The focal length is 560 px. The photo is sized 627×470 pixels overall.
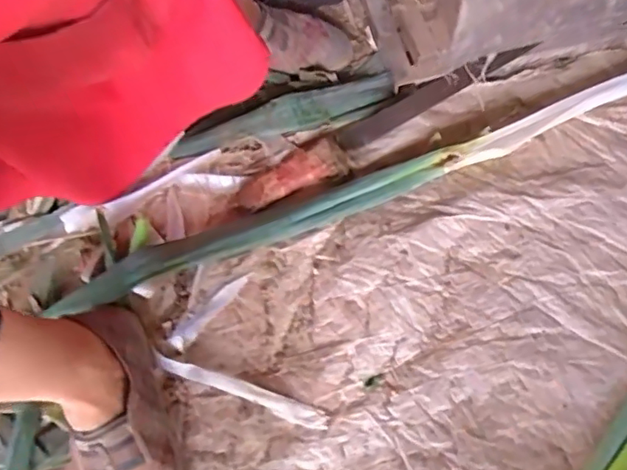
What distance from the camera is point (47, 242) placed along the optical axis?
65.2cm

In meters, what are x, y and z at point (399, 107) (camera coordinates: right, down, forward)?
(0.106, -0.157, 0.688)

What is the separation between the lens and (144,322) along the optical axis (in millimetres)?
588

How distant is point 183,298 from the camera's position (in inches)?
23.85

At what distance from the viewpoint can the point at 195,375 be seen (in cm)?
56.3

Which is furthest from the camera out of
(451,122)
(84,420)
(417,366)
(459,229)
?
(451,122)

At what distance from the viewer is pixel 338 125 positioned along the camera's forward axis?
0.684 m

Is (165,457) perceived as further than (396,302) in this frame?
No

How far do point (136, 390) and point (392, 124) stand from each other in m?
0.410

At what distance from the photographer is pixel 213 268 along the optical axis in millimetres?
612

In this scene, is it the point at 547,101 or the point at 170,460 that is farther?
the point at 547,101

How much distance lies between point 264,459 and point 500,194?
381 mm

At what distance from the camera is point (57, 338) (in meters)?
0.481

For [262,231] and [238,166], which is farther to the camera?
[238,166]

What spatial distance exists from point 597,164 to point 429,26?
29.2 cm

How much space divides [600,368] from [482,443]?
14.7cm

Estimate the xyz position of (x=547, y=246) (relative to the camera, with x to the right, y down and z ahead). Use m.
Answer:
(0.258, 0.013, 0.608)

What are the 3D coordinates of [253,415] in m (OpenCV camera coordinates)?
(-0.059, 0.177, 0.551)

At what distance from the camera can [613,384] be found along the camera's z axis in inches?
21.49

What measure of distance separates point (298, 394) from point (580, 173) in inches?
16.06

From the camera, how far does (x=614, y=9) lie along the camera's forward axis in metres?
0.495

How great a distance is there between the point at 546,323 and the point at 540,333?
0.013m

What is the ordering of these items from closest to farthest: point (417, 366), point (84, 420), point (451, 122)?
point (84, 420) < point (417, 366) < point (451, 122)
